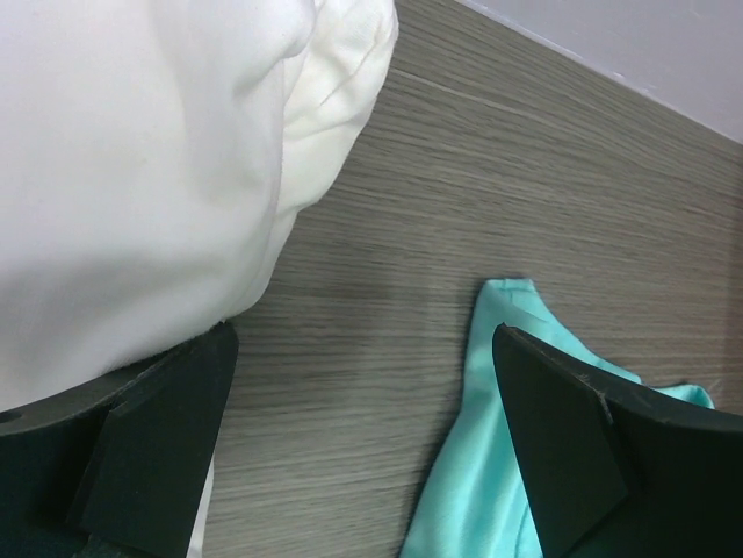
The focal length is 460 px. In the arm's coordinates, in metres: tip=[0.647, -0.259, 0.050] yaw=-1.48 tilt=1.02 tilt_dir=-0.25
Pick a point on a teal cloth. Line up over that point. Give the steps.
Teal cloth: at (473, 514)
Going straight down, the gripper lands at: (330, 333)
Offset right in the image ≈ 0.061 m
Offset up in the image ≈ -0.077 m
Image right, in the arm's axes = (cos(yaw), sin(yaw)) = (cos(-1.48), sin(-1.48)) = (0.091, -0.996)
Image up, in the arm's axes = (-sin(yaw), cos(yaw)) = (0.996, 0.091)
Move = offset right × image right + offset up × image up = 0.061 × (0.091, -0.996) + (-0.077) × (0.996, 0.091) = (-0.071, -0.068) m
New position = tip + move = (0.647, -0.259) + (-0.071, -0.068) = (0.576, -0.327) m
Distance to move = √((-0.071)² + (-0.068)²) = 0.098 m
Lined up to begin with (within 0.02 m)? 0.098 ≥ 0.02, so no
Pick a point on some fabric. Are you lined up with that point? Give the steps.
Fabric: at (171, 130)
Going straight down, the gripper lands at: (330, 333)
Offset right in the image ≈ -0.061 m
Offset up in the image ≈ 0.050 m
Image right, in the arm's axes = (cos(yaw), sin(yaw)) = (cos(-1.48), sin(-1.48)) = (0.091, -0.996)
Image up, in the arm's axes = (-sin(yaw), cos(yaw)) = (0.996, 0.091)
Move = offset right × image right + offset up × image up = -0.061 × (0.091, -0.996) + 0.050 × (0.996, 0.091) = (0.044, 0.065) m
New position = tip + move = (0.647, -0.259) + (0.044, 0.065) = (0.691, -0.194) m
Distance to move = √(0.044² + 0.065²) = 0.078 m
Lined up (within 0.02 m)? 0.078 ≥ 0.02, so no
